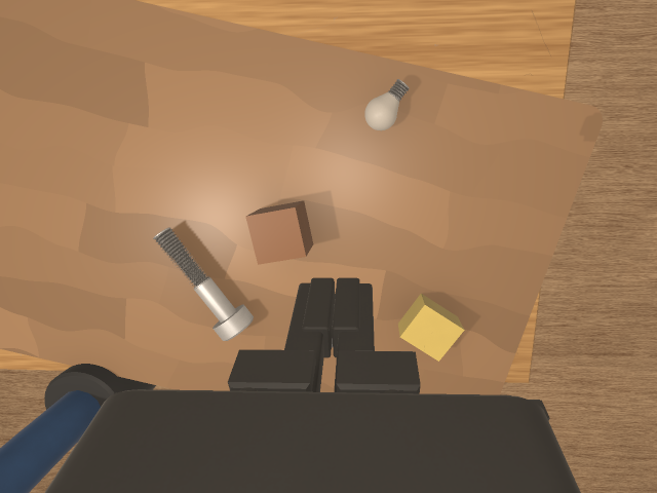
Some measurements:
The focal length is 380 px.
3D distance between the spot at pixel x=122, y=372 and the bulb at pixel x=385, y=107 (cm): 41
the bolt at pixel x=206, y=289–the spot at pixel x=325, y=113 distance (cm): 20
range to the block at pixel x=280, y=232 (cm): 34
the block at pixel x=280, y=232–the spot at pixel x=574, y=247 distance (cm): 93
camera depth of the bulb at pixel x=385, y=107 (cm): 32
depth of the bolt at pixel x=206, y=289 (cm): 38
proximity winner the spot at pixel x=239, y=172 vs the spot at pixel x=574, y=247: spot at pixel x=239, y=172
